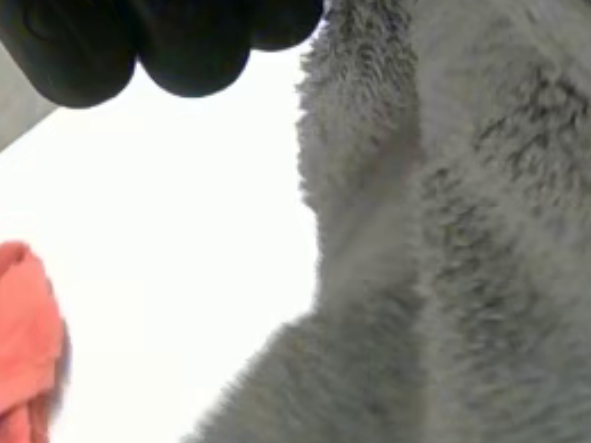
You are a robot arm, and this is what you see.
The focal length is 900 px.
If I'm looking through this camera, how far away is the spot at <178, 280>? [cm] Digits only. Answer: 47.5
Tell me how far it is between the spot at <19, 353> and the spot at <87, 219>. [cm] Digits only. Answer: 14.8
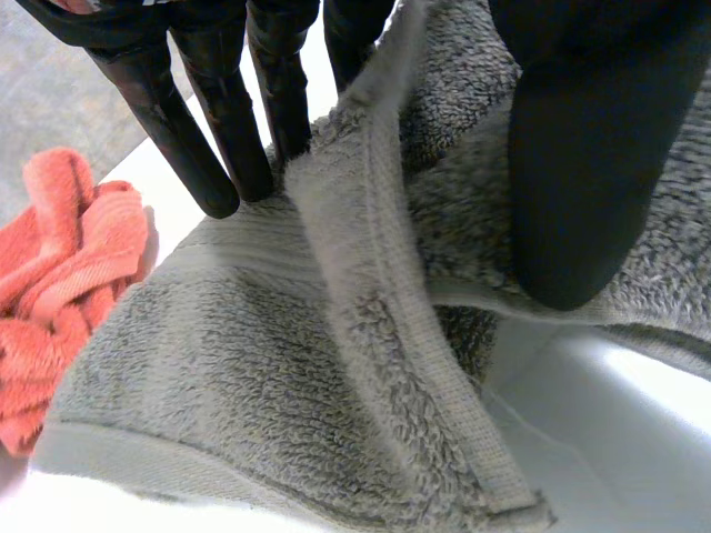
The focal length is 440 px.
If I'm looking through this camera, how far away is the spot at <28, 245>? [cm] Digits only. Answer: 28.7
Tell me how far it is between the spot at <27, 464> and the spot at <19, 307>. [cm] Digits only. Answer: 9.0
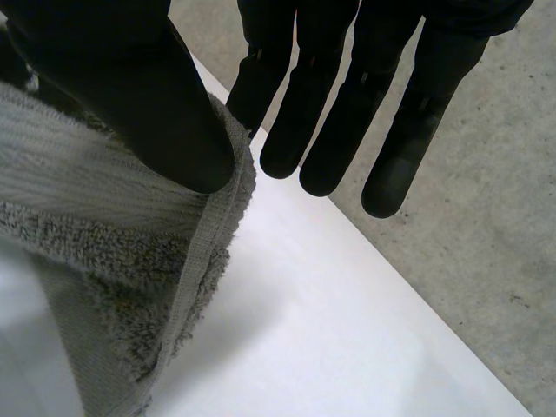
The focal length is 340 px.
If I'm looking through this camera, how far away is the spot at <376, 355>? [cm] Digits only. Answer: 30.4
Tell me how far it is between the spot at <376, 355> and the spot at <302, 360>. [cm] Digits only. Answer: 10.3
